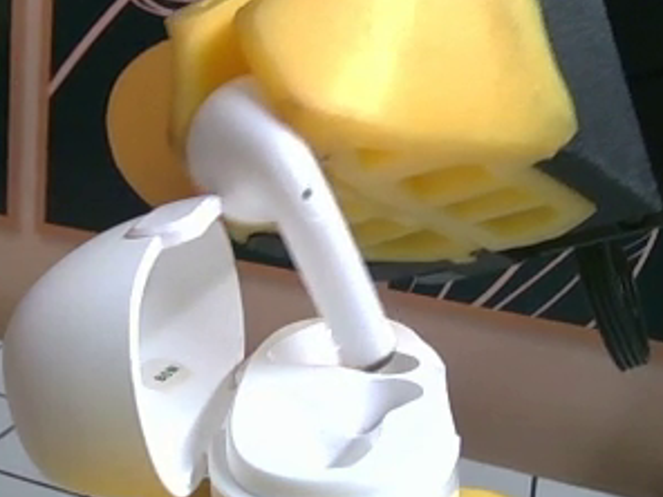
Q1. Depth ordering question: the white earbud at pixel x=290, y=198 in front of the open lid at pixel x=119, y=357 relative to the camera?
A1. no

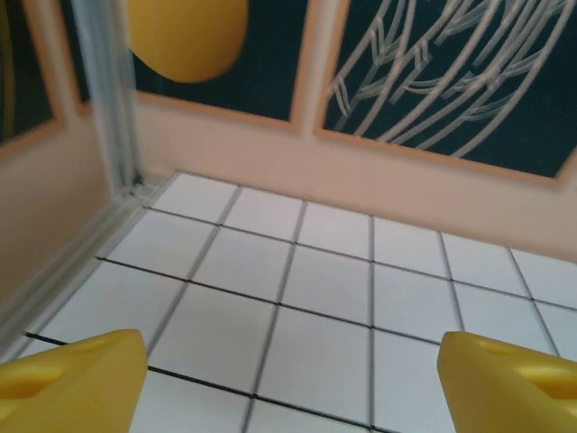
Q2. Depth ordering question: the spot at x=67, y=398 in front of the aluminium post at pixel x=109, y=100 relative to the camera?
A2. yes

